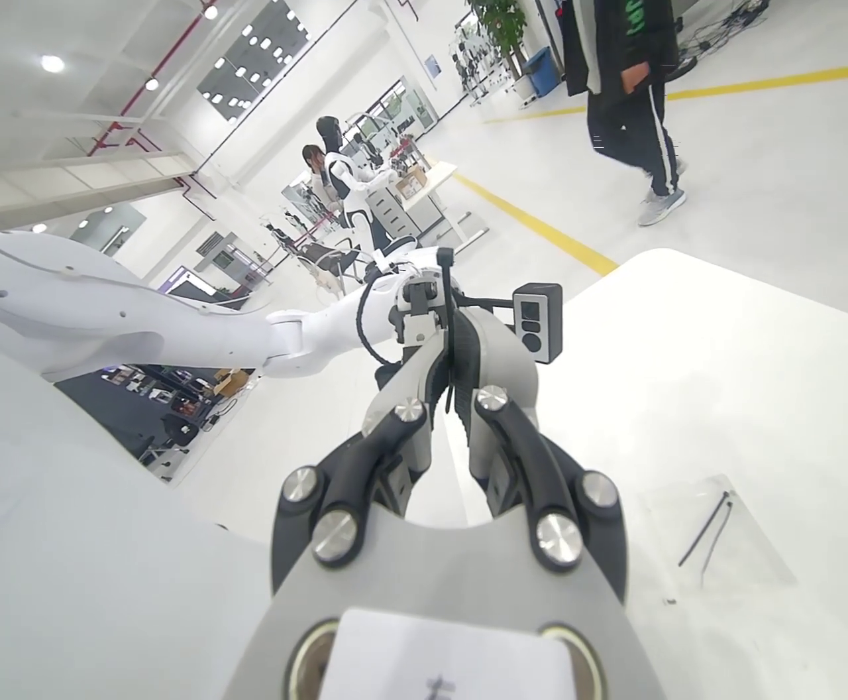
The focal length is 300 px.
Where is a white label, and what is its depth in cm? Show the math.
Location: (384, 655)
Edge pixels: (331, 654), (568, 654)
Size in the image = 568 − 331 = 237 px
True size ≈ 3.6 cm
Distance = focal length × true size / size in the image = 300 × 3.6 / 237 = 4.6 cm
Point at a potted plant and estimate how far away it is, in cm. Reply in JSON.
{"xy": [501, 18], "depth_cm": 401.9}
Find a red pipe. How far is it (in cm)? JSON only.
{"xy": [128, 105], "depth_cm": 468.5}
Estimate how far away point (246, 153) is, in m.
5.395
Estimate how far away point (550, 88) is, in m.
4.368
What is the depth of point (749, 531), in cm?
30.9
